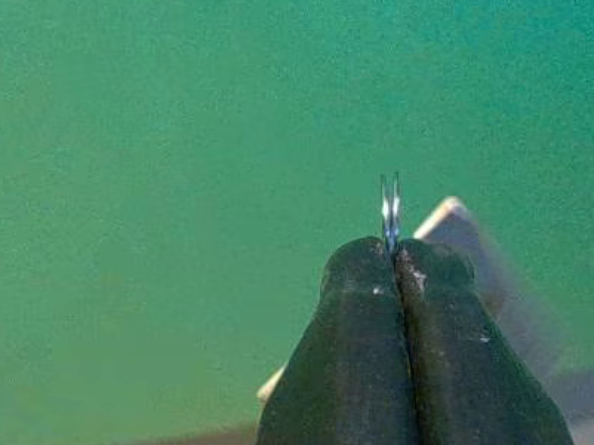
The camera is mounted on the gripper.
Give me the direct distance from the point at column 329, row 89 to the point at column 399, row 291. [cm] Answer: 22.1 cm
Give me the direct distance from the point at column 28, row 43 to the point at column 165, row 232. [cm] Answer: 11.1 cm
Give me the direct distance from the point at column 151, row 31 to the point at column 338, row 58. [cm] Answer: 8.7 cm
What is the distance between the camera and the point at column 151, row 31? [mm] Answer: 284 mm
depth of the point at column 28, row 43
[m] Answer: 0.292 m
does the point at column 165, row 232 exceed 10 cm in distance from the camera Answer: yes
